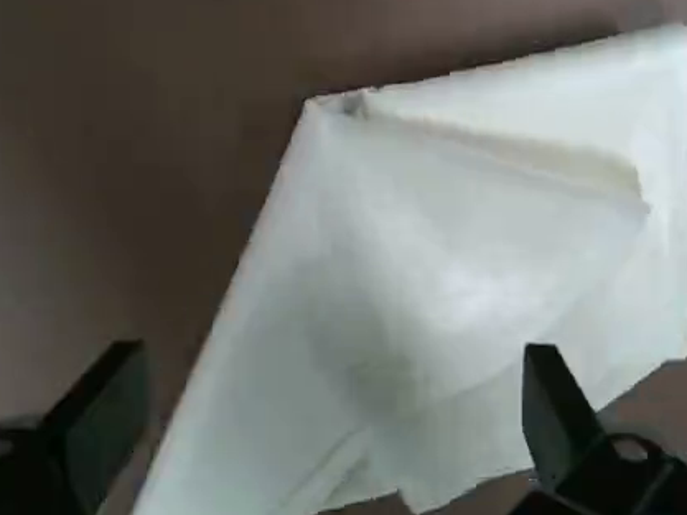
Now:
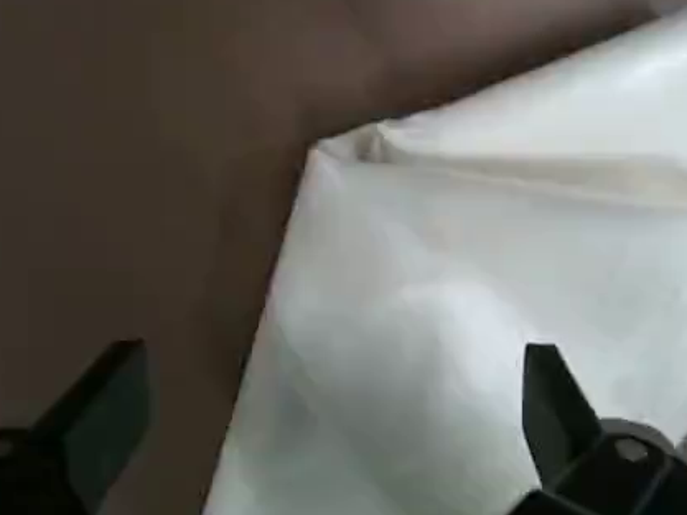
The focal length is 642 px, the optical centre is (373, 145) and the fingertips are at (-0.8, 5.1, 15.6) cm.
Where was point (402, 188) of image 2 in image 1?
[379, 141]
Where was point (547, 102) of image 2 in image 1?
[511, 90]
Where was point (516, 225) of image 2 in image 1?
[472, 184]
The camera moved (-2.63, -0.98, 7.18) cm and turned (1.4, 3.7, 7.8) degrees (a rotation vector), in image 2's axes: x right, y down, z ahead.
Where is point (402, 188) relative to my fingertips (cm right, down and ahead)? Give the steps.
Match in image 1: (379, 141)
Lens distortion: small
With the camera's turn undone = (379, 141) rotated by (-1.4, -3.7, -7.8) degrees = (338, 159)
Disparity in x = 338 - 402 = -64 px
Pixels from centre = 338 - 373 = -35 px
Depth = (focal length × move right - pixels from centre × move ahead) / disparity = (642 × (-2.63) - (-35) × 7.18) / (-64) = (-1688.46 - (-251.3)) / (-64) = -1437.16 / (-64) = 22.5 cm
Right of the camera = (x - centre x) × depth / focal length = (402 - 373) × 22.5 / 642 = 1.0 cm
Down from the camera = (y - centre y) × depth / focal length = (188 - 145) × 22.5 / 642 = 1.5 cm
From the fingertips = (right, down, depth) - fingertips = (1.0, 1.5, 22.5) - (-0.8, 5.1, 15.6) = (1.8, -3.6, 6.9) cm
Between the fingers? no
